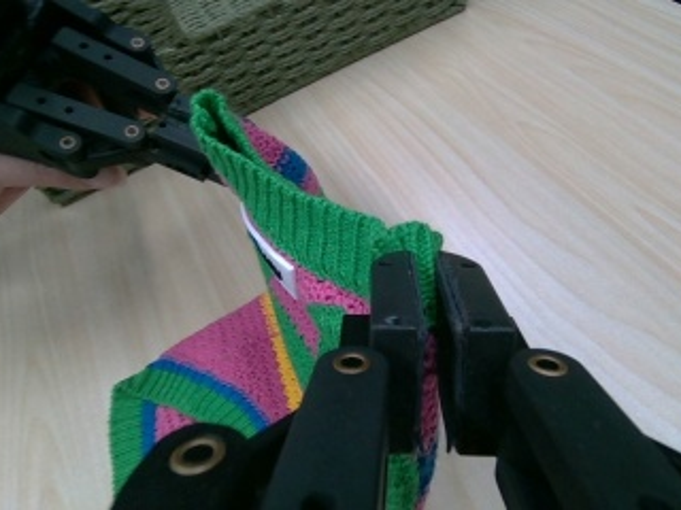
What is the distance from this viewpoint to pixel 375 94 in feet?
1.186

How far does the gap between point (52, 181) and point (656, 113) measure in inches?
13.75

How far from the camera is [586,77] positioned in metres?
0.320

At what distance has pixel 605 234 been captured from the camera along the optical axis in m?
0.252

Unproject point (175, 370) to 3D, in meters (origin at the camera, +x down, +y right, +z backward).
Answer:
(0.062, -0.088, -0.254)

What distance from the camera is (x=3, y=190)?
0.767 ft

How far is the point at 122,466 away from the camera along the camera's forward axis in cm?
23.4

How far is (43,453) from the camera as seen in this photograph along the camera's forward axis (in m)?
0.261

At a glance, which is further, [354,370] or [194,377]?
[194,377]

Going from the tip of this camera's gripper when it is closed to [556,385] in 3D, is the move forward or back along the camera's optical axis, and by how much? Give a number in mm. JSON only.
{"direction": "back", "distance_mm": 48}

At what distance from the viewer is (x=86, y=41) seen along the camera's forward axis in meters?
0.194

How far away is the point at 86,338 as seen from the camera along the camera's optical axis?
0.296m

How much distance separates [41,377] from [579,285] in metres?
0.316

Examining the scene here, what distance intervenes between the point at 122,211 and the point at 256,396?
19.6 centimetres

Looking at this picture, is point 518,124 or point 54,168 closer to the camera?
point 54,168

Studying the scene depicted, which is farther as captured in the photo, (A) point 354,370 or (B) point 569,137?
(B) point 569,137

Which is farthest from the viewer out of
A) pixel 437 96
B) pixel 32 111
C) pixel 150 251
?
pixel 437 96

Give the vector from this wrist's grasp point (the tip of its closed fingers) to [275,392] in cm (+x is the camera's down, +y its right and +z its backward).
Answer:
(6.1, -5.0, -12.4)

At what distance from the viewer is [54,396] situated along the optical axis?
0.279 metres

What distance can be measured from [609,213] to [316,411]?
25.8cm

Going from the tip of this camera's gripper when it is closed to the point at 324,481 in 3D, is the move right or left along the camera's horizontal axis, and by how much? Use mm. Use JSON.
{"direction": "left", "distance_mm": 19}

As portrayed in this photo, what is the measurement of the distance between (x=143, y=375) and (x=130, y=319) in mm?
51

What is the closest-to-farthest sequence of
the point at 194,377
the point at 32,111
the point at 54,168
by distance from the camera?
the point at 32,111
the point at 54,168
the point at 194,377

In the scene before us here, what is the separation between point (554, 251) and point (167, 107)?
0.691 feet

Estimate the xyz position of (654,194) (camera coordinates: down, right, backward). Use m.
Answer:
(-0.036, 0.185, -0.258)

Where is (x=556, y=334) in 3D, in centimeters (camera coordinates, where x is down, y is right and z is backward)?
(4.1, 11.1, -22.9)

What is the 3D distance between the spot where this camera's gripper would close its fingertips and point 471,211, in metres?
0.185
